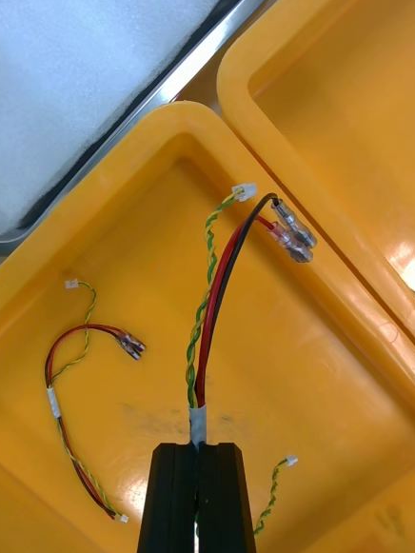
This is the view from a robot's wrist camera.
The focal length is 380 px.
### From where this photo was taken, how far away is the spot at <58, 55>? [inches] Roughly is fine. Number only.
9

### Tell me how far it is between the spot at <41, 129> and the spot at <263, 533>. [inches] Roughly is fine. Number only.
14

### How much is the distance from the spot at <400, 522> to the spot at <58, 55>? [inches] Roughly is fine. Number only.
16

### Compute the depth of the spot at <263, 533> in camera coordinates. [inches] Roughly is fine. Number only.
12

### What's the depth to the spot at <320, 366>? [inches] Roughly is fine. Number only.
11

### Depth to the spot at <400, 522>, please. [inches] Roughly is fine. Number only.
11

